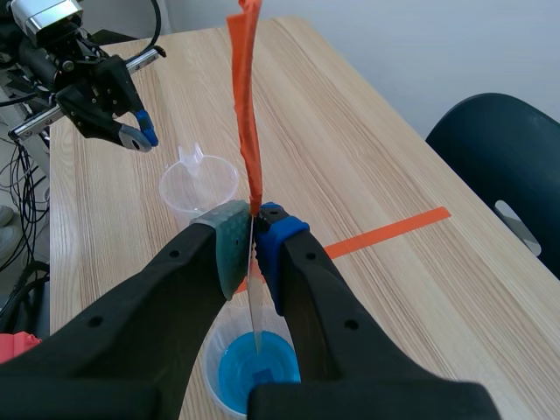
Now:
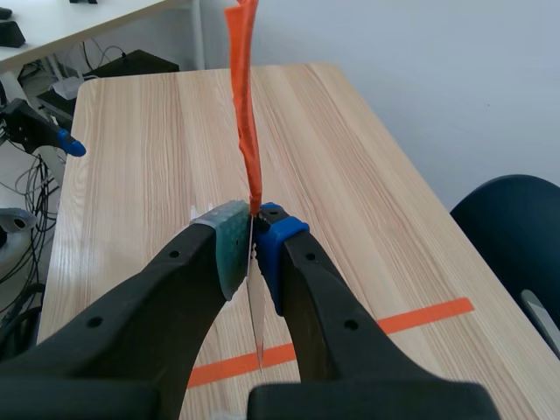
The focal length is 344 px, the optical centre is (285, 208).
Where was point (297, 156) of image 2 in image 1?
[274, 102]
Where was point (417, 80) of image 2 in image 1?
[384, 24]
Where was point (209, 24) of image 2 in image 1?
out of view
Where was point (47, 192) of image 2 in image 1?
[33, 183]
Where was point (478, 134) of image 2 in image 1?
[447, 72]
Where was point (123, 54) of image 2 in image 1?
[88, 35]
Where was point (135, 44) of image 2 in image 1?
[98, 24]
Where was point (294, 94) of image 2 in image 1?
[264, 47]
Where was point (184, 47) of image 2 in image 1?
[149, 22]
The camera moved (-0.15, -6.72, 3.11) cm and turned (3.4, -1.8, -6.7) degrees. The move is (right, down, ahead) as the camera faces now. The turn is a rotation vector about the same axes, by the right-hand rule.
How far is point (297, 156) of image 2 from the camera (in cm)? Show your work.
Same point in image 1: (274, 102)
Lens distortion: small
Without the rotation = (274, 102) rotated by (-3.4, 1.8, 6.7) degrees = (296, 124)
Parallax in y = 124 - 156 = -32 px
Pixels from centre = 124 - 208 = -84 px
Depth = (focal length × move down - pixels from centre × move ahead) / parallax = (344 × (-6.72) - (-84) × 3.11) / (-32) = (-2311.68 - (-261.24)) / (-32) = -2050.44 / (-32) = 64.1 cm
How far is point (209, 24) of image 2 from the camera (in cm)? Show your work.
Same point in image 1: out of view, so can't triangulate
Estimated depth ≈ 128.5 cm
